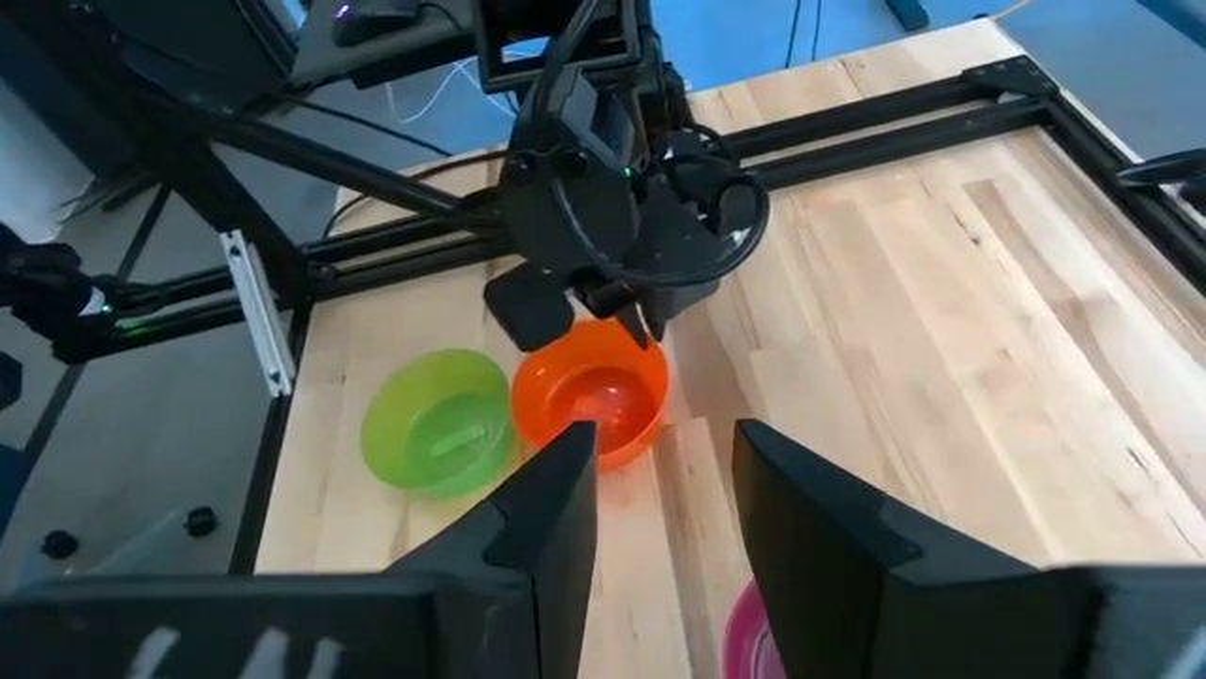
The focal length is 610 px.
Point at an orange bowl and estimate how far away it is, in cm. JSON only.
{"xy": [592, 378], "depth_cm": 49.5}
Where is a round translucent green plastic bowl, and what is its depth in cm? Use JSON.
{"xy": [438, 432], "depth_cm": 49.5}
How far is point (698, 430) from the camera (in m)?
0.450
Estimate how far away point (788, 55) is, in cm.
216.6
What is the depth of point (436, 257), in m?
0.603
